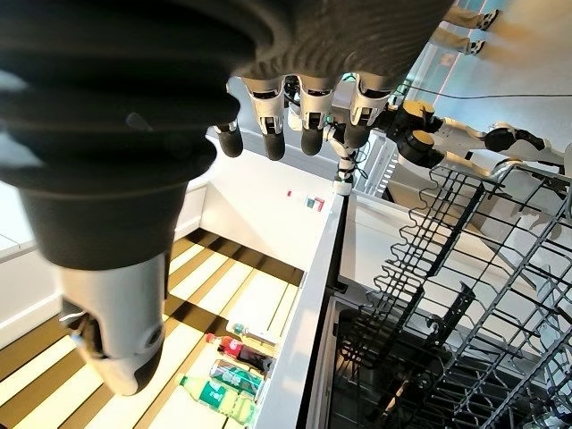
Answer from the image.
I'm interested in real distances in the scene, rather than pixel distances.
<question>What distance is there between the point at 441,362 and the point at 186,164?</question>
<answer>About 49.6 cm, straight-line.</answer>
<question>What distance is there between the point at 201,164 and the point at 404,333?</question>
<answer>About 49.8 cm, straight-line.</answer>
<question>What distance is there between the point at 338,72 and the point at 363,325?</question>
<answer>About 47.0 cm, straight-line.</answer>
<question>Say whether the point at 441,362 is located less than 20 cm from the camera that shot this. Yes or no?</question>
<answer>no</answer>
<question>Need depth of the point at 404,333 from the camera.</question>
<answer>Estimated at 46.4 cm.</answer>
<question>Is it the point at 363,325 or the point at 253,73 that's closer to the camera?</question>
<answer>The nearer one is the point at 253,73.</answer>
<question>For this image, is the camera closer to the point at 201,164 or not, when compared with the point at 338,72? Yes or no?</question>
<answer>yes</answer>
